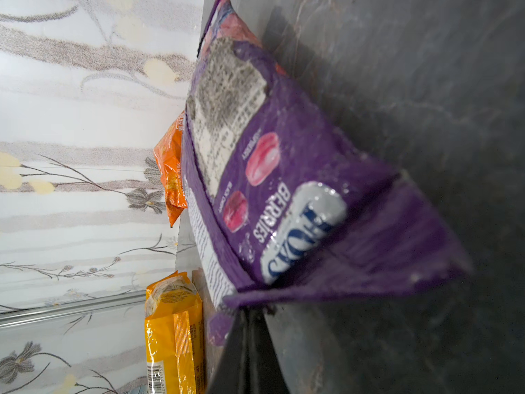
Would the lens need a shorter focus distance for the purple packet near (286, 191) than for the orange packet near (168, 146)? yes
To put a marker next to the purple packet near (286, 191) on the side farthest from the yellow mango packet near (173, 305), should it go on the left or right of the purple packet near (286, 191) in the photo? right
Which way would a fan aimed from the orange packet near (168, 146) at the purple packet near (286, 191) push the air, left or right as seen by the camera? right
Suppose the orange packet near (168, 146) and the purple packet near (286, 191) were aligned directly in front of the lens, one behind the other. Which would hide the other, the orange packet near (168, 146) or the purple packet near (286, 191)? the purple packet
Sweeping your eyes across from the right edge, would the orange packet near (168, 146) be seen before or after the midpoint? after
